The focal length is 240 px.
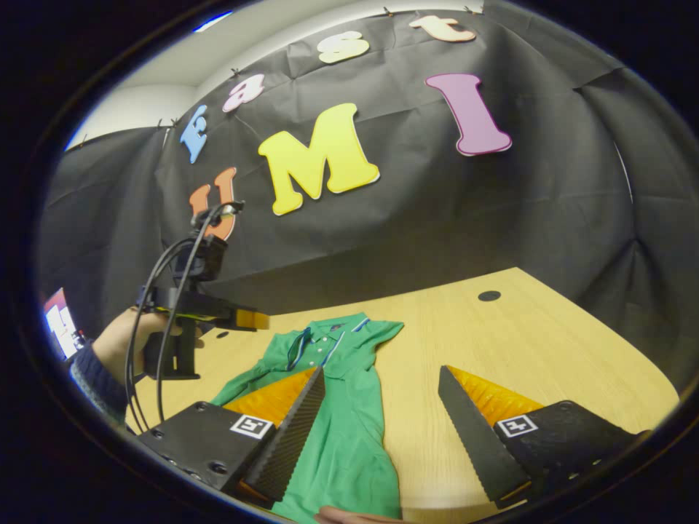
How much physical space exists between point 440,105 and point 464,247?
0.449m

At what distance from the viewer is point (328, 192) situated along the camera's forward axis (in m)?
0.618

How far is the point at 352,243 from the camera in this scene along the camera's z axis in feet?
2.040

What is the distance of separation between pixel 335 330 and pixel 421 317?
0.196m

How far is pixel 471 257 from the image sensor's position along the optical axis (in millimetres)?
551

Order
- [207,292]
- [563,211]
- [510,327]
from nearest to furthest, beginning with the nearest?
[510,327] → [563,211] → [207,292]

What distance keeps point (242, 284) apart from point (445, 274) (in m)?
0.668

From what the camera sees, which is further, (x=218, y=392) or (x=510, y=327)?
(x=218, y=392)

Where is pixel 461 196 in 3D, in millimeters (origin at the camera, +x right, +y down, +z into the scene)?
(267, -186, 502)

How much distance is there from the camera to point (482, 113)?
15.91 inches

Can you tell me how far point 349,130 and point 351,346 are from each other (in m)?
0.619

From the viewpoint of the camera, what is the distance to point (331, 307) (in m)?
0.698

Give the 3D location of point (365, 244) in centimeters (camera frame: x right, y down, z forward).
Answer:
(4.3, -5.3, 61.1)

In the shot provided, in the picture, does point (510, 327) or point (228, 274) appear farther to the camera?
point (228, 274)

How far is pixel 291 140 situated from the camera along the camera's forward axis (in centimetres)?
63.0

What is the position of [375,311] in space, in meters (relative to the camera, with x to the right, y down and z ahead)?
(0.064, 0.141, 0.576)

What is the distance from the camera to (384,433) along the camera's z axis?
0.207 metres

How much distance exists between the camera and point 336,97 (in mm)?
557

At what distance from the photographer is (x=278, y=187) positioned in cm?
67.1

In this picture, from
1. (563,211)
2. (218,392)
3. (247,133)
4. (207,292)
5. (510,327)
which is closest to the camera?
(510,327)

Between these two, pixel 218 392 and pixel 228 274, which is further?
pixel 228 274

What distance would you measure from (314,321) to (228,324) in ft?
1.261

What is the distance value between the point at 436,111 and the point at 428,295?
55.7cm
